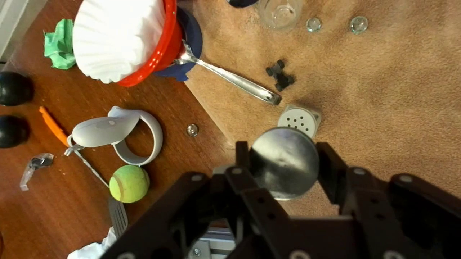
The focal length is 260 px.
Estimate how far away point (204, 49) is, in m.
0.414
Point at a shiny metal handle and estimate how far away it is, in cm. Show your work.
Location: (238, 79)
Edges: (183, 54), (276, 93)
Span in pixels = sqrt((276 - 183)^2 + (93 - 54)^2) = 101 px
Actual span: about 15.3 cm
Distance from the camera = focal length * actual span / span in pixels = 260 * 15.3 / 101 = 39.4 cm
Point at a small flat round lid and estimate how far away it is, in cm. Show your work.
Location: (284, 165)
Edges: (259, 136), (310, 188)
Span in pixels = sqrt((310 - 259)^2 + (188 - 136)^2) = 73 px
Actual span: about 4.4 cm
Distance from the camera = focal length * actual span / span in pixels = 260 * 4.4 / 73 = 15.7 cm
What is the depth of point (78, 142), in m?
0.359
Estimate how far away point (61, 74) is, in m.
0.522
